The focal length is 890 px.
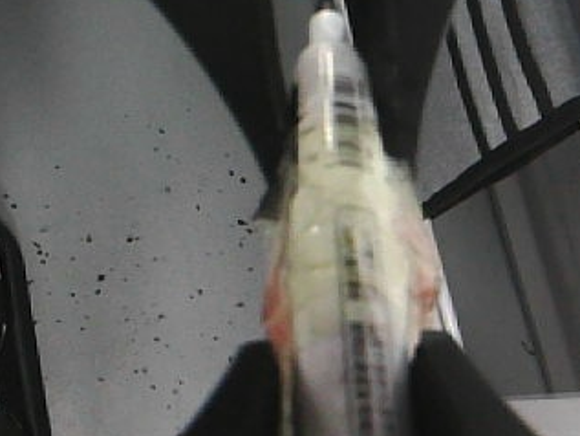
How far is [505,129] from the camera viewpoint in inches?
19.93

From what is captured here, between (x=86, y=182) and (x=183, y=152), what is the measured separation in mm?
120

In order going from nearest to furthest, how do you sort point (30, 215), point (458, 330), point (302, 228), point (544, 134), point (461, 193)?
point (302, 228) → point (544, 134) → point (461, 193) → point (458, 330) → point (30, 215)

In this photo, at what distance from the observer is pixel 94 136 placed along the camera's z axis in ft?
3.634

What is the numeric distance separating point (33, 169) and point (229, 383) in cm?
103.0

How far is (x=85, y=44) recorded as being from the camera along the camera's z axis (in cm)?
113.1

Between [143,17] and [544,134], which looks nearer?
[544,134]

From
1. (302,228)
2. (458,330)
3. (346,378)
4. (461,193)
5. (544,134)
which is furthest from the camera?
(458,330)

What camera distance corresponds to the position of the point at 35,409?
0.969m

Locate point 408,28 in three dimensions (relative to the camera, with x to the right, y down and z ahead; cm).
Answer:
(1.8, -2.8, 13.2)

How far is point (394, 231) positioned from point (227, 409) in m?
0.039

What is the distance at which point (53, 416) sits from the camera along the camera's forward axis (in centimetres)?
102.9

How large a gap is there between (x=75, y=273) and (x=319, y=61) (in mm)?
956

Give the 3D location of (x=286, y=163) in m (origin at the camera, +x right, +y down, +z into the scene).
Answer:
(-0.001, -0.008, 0.139)

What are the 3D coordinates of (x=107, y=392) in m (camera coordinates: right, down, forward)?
(-0.204, 0.195, 1.043)

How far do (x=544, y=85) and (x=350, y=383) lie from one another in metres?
0.391

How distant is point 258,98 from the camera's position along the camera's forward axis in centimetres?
13.5

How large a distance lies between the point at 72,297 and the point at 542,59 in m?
0.733

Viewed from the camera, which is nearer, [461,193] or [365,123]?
[365,123]

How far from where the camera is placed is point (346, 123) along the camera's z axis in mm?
136

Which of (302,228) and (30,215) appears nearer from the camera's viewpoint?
(302,228)

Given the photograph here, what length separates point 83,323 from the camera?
1055 millimetres

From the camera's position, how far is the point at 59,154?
1.096 metres
